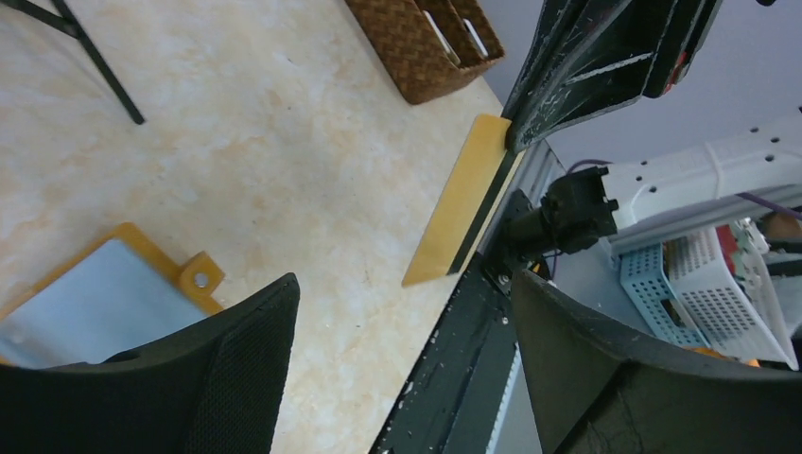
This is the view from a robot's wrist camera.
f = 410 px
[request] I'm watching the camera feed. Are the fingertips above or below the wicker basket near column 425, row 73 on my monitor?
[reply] below
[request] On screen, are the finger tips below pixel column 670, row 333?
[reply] no
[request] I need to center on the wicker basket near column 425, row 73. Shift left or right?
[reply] right
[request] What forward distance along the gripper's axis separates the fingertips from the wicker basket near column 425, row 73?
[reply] approximately 38.7 centimetres
